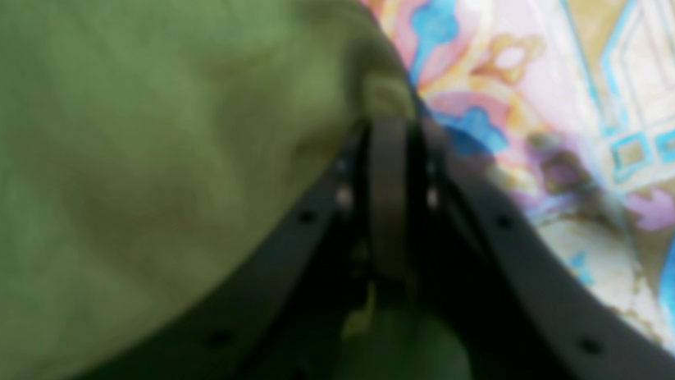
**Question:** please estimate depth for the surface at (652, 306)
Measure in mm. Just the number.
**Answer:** 111

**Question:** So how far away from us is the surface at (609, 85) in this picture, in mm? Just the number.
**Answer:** 105

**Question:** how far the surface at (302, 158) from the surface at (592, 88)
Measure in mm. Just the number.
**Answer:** 79

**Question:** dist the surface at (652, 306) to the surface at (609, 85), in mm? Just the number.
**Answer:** 60

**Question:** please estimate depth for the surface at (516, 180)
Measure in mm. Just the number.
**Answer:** 117

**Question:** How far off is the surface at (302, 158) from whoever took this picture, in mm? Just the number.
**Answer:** 127

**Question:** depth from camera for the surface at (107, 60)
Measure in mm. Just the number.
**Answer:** 140

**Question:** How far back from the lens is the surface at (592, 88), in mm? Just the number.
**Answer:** 106

